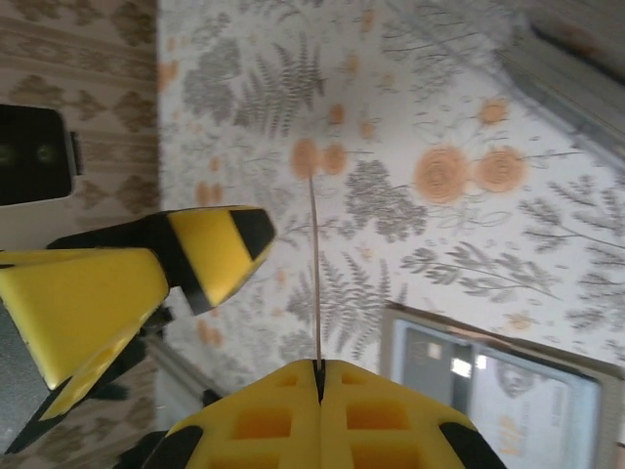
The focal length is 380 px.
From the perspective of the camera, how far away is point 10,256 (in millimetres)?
117

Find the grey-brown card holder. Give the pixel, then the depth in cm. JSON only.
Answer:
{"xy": [498, 391], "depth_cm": 24.6}

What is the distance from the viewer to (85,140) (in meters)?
0.609

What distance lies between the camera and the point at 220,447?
0.058 meters

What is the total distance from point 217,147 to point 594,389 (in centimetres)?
45.0

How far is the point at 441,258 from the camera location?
27.9 cm

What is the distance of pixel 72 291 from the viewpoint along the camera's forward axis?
0.336 ft

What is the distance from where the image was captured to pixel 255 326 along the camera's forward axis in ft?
1.526

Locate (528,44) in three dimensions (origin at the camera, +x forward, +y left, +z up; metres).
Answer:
(0.226, -0.128, 0.114)

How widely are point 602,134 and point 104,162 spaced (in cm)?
66.7

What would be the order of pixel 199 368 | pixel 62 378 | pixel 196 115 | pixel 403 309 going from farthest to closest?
pixel 199 368 → pixel 196 115 → pixel 403 309 → pixel 62 378

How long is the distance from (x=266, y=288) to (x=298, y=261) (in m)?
0.070

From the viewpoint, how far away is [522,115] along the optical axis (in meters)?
0.232

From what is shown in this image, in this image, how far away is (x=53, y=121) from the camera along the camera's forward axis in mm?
178

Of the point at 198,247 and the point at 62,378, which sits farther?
the point at 198,247

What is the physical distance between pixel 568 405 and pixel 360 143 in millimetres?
233

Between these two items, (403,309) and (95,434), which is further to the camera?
(95,434)

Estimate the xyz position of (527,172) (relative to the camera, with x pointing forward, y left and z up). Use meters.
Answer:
(0.232, -0.130, 0.038)
